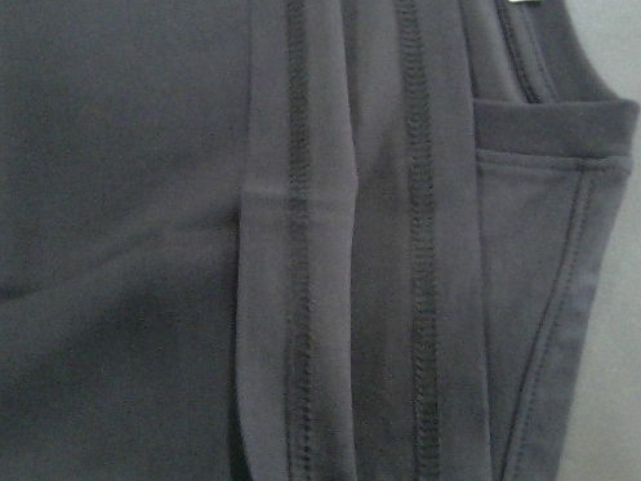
the spot at (x=497, y=352) range from camera (mm) = 177
depth reading for the spot at (x=219, y=467) (mm) = 173
depth reading for the spot at (x=316, y=400) (mm) = 173
the spot at (x=497, y=352)–the spot at (x=423, y=124) distance (mm) = 76
